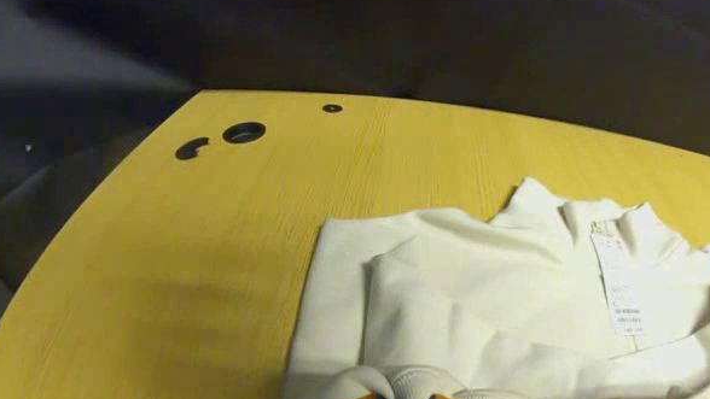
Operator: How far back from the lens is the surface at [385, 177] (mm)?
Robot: 402 millimeters
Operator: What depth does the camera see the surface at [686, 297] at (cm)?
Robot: 24.6 centimeters
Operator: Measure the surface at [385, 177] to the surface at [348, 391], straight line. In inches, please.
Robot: 11.5 inches
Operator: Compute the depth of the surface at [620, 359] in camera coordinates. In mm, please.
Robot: 207 millimeters
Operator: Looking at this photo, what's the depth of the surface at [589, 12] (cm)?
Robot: 34.0 centimeters
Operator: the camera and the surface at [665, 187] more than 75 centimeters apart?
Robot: no
